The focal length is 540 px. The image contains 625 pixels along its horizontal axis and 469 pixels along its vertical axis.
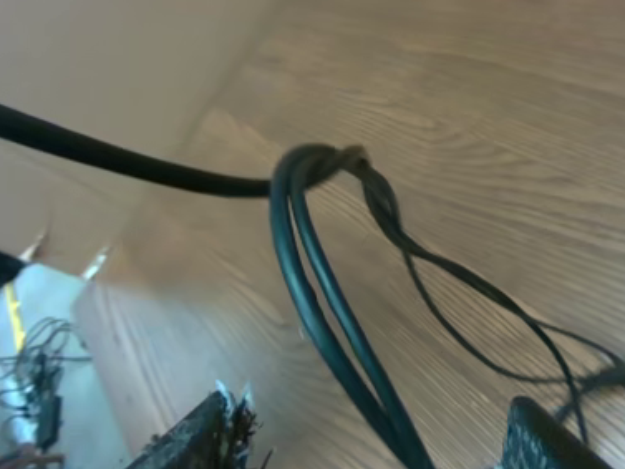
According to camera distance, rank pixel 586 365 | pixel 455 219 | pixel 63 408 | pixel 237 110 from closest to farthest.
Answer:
1. pixel 586 365
2. pixel 455 219
3. pixel 237 110
4. pixel 63 408

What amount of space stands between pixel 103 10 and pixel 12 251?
0.40 meters

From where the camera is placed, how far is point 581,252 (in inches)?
16.91

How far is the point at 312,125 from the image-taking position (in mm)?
750

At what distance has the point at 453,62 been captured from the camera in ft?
2.04

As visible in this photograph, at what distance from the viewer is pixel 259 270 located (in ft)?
2.28

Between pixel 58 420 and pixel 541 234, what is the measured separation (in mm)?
2397

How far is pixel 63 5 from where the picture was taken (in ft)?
2.62

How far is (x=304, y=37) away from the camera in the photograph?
2.841 ft

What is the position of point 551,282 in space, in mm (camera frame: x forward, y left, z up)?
(436, -203, -41)

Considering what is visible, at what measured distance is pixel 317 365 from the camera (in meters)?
0.57

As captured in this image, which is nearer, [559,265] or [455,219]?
[559,265]

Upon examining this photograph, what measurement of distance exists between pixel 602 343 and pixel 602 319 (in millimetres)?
20

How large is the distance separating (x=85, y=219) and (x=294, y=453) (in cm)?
58.8

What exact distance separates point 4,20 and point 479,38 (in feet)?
2.08

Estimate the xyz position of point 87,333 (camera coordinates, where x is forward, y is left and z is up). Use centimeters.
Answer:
(90.9, 35.3, -15.8)

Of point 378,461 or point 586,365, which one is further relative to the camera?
point 378,461

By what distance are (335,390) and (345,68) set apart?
445 mm

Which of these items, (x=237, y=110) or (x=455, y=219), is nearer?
(x=455, y=219)

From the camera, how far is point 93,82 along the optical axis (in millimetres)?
862

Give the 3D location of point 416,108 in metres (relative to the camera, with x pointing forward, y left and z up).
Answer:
(0.630, -0.126, 0.151)

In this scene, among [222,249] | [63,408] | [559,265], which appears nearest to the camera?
[559,265]

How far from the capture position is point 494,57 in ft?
1.91
